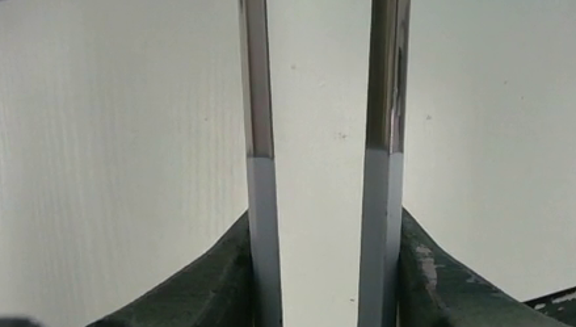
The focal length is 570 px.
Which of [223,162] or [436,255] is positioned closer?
[436,255]

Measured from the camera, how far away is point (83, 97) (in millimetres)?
279

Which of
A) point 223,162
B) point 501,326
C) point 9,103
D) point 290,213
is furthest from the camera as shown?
point 290,213

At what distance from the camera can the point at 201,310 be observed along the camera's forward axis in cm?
8.1

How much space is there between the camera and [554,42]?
0.400 m

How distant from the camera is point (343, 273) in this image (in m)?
0.360

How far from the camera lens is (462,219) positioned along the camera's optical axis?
0.393 metres

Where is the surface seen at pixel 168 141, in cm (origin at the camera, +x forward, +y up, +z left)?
(30.0, 1.2, 6.1)

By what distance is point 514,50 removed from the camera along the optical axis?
0.385 m

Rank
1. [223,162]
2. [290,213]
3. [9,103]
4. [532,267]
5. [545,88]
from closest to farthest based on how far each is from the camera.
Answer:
1. [9,103]
2. [223,162]
3. [290,213]
4. [545,88]
5. [532,267]

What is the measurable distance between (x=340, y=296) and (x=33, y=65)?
0.219 meters

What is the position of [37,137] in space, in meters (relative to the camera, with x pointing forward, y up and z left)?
(0.275, 0.013, 0.116)

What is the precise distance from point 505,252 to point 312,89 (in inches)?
8.10

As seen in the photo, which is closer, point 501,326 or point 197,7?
point 501,326

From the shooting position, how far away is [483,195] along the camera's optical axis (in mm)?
398

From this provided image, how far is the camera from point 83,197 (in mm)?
289

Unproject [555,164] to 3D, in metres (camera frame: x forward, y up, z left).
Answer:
(0.422, -0.001, -0.207)

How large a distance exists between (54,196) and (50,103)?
0.045 meters

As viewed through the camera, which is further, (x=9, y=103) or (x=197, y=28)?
(x=197, y=28)

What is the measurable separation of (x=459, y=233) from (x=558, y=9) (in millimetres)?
179

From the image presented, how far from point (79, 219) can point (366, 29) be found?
190 mm

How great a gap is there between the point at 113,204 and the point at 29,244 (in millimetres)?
42

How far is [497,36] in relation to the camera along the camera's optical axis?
0.377 metres
